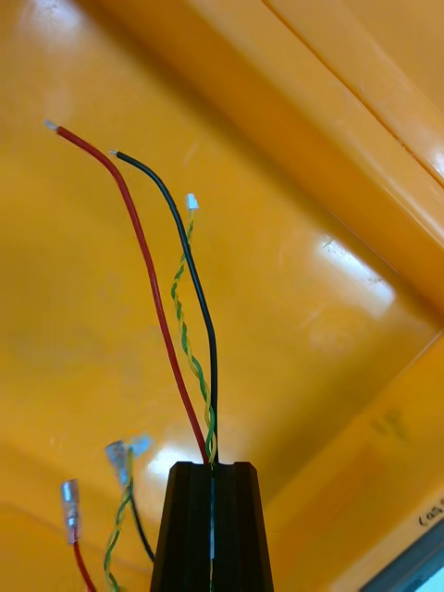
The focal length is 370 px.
Query: What's the distance to the spot at pixel (191, 450) from the camera position (m)?
Result: 0.232
Query: Give me the range from the camera to the spot at pixel (220, 26). (Unit: m)
Result: 0.110
Query: Need the farther of the spot at pixel (158, 83) and the spot at pixel (352, 305) from the camera.
Result: spot at pixel (352, 305)
